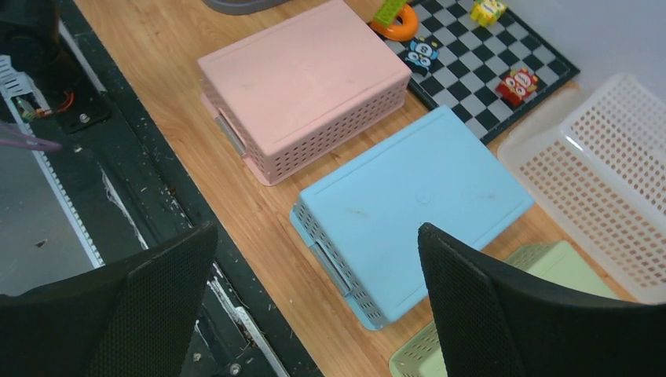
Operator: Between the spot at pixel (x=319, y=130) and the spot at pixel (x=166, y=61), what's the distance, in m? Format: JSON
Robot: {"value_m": 0.319}
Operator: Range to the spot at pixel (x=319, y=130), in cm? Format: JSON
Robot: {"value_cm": 47.9}
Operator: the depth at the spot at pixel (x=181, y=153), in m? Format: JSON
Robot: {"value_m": 0.521}
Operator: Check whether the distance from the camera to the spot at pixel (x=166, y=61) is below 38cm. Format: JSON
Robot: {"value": false}
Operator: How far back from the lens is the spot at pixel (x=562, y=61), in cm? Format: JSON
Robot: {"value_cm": 65.6}
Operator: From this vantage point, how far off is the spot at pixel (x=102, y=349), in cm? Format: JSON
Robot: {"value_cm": 7.6}
